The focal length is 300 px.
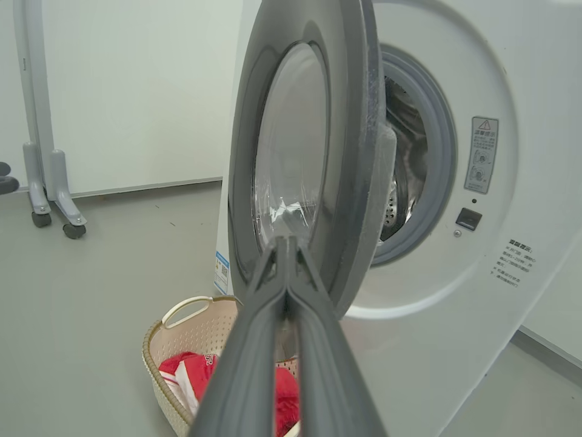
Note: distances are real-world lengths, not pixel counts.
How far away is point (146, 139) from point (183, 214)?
0.291m

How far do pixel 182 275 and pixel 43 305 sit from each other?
1.014 ft

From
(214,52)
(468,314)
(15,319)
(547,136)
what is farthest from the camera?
(214,52)

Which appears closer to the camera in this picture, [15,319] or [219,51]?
[15,319]

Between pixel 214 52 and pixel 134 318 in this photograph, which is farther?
pixel 214 52

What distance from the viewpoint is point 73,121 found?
865 mm

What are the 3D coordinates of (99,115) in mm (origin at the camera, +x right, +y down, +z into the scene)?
(-595, -319, 911)

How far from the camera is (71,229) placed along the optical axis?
823mm

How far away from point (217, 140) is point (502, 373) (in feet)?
3.859

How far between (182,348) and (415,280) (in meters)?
0.382

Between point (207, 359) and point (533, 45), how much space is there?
54.6 cm

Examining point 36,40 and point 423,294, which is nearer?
point 423,294

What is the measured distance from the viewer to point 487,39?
28.8cm

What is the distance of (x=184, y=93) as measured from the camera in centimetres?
108.0

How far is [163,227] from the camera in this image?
1014 mm

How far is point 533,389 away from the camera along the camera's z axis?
64.3cm

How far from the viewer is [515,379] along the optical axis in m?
0.660

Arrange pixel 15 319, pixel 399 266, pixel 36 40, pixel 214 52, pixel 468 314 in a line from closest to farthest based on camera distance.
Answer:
pixel 468 314 → pixel 399 266 → pixel 15 319 → pixel 36 40 → pixel 214 52

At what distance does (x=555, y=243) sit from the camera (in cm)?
26.3

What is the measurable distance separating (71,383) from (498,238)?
25.03 inches

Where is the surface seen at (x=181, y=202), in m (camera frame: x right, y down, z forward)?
(-0.455, -0.065, 1.220)

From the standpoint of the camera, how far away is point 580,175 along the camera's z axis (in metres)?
0.249

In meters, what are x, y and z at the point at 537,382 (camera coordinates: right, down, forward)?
(0.567, 0.375, 0.665)
